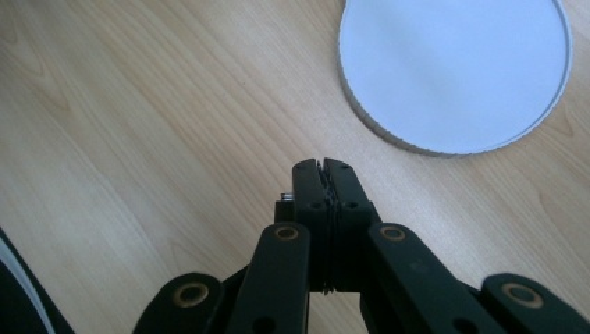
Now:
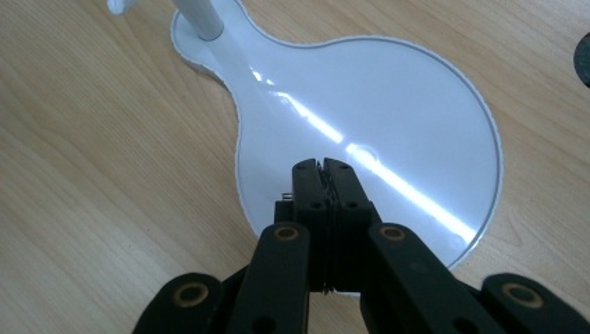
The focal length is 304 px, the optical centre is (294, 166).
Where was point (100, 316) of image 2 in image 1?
[187, 153]
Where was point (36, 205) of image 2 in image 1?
[137, 48]
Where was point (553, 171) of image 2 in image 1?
out of view
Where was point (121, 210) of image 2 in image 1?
[220, 63]
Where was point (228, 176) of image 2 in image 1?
[325, 45]
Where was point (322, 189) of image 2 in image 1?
on the gripper
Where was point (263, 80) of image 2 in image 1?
out of view
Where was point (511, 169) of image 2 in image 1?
[572, 73]
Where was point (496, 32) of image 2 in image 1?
out of view
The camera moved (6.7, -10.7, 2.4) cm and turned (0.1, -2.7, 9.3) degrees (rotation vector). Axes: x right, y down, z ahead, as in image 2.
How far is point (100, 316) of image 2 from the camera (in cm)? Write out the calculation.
Same point in image 1: (187, 153)
Lens distortion: small
Without the rotation = (187, 153) rotated by (-0.1, 2.7, -9.3) degrees = (202, 170)
Parallax in y = 170 - 316 = -146 px
Pixels from centre = 170 - 166 = 4 px
Depth = (focal length * move down - pixels from centre * move ahead) / parallax = (304 * (-10.7) - 4 * 2.4) / (-146) = (-3252.8 - 9.6) / (-146) = -3262.4 / (-146) = 22.3 cm
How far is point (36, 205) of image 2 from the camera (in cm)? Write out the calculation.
Same point in image 1: (137, 48)
Lens distortion: small
Without the rotation = (137, 48) rotated by (-0.1, 2.7, -9.3) degrees = (138, 77)
Parallax in y = 77 - 205 = -128 px
Pixels from centre = 77 - 166 = -89 px
Depth = (focal length * move down - pixels from centre * move ahead) / parallax = (304 * (-10.7) - (-89) * 2.4) / (-128) = (-3252.8 - (-213.6)) / (-128) = -3039.2 / (-128) = 23.7 cm
